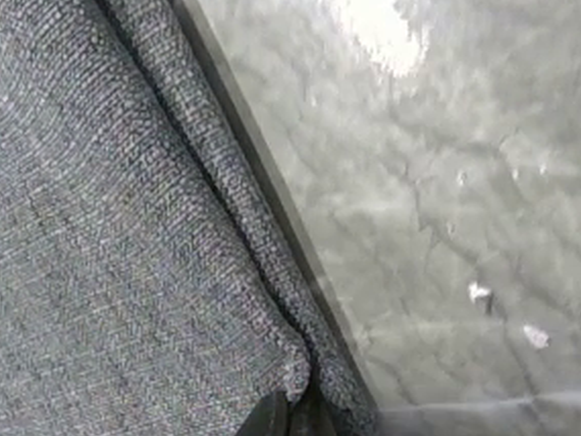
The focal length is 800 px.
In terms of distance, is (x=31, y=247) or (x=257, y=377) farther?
(x=31, y=247)

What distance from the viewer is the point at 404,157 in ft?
0.420

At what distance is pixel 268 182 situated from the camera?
14.2 cm

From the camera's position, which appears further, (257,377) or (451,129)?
(257,377)

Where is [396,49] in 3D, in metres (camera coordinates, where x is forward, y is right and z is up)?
(0.124, 0.016, 0.025)

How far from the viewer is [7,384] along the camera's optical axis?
183 mm

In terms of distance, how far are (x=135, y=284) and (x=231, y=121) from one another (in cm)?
3.8

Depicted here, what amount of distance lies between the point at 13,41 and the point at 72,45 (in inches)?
0.54

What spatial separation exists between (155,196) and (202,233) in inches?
0.43

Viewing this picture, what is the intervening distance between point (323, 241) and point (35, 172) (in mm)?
61

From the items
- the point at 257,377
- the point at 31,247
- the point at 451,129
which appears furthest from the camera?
the point at 31,247

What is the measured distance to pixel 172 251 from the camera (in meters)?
0.148

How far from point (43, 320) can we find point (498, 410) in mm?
97

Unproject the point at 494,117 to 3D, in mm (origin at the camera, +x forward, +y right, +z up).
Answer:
(119, 30, 15)

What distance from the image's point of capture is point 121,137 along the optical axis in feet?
0.479

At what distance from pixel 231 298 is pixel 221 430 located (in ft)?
0.096

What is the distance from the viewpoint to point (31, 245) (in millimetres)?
167

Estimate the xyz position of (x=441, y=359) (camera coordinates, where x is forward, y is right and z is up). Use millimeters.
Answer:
(134, 26, -24)

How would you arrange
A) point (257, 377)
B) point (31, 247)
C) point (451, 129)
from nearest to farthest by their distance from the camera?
1. point (451, 129)
2. point (257, 377)
3. point (31, 247)

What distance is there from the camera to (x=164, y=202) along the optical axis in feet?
0.478

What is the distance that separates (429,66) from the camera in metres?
0.122

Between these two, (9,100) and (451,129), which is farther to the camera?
(9,100)

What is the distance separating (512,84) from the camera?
4.61 inches
